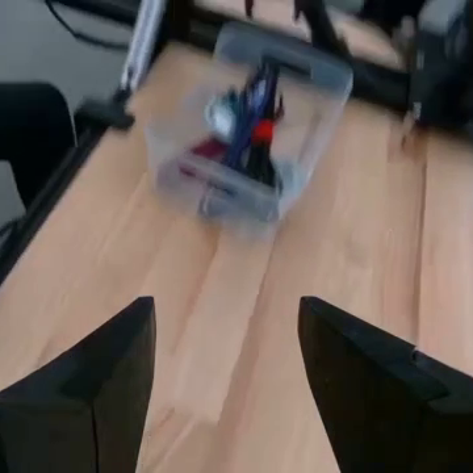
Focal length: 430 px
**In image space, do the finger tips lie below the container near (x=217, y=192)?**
yes

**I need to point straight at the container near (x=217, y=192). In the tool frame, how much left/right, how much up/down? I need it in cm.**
1.1 centimeters to the right, 4.2 centimeters down

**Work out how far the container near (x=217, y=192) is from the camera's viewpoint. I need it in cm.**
39.1 centimeters

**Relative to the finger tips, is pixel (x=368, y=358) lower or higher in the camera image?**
lower

